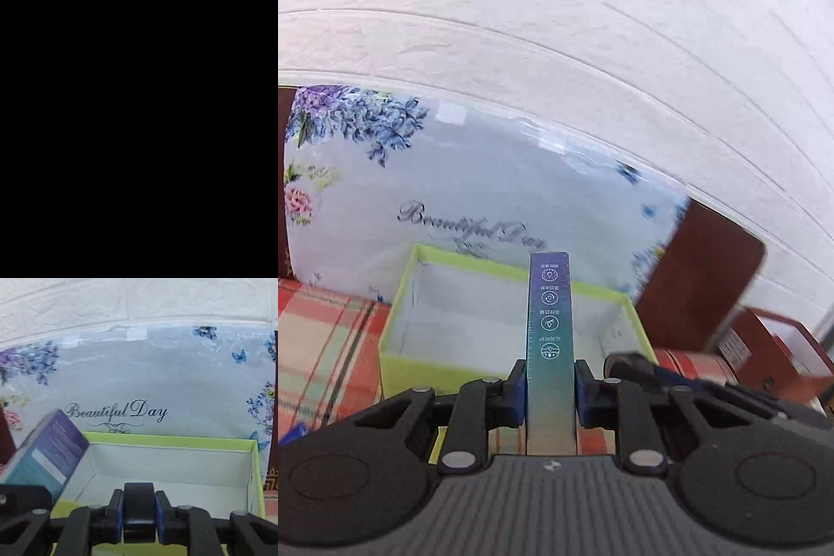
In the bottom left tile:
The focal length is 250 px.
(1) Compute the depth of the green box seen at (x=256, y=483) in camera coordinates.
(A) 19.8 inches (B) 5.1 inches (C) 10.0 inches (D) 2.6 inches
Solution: (C) 10.0 inches
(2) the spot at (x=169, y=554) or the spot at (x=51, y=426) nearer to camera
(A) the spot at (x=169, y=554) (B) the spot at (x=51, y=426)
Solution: (B) the spot at (x=51, y=426)
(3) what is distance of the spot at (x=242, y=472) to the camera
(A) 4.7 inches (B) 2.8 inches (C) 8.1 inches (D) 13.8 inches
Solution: (D) 13.8 inches
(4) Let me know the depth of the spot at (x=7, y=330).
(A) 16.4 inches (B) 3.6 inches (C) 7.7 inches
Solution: (A) 16.4 inches
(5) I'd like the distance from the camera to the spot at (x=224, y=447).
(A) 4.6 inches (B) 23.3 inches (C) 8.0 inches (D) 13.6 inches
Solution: (D) 13.6 inches
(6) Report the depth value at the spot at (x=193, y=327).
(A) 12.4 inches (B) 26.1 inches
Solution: (A) 12.4 inches
